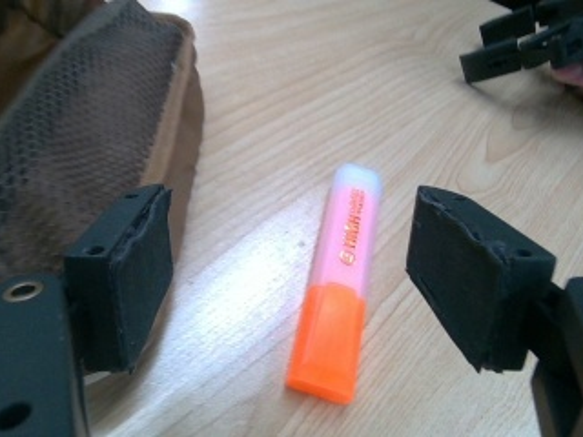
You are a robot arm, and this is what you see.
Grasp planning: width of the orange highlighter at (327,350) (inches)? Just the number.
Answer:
0.9
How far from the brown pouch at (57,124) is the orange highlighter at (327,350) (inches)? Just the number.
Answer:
5.1
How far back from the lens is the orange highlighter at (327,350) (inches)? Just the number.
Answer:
5.6
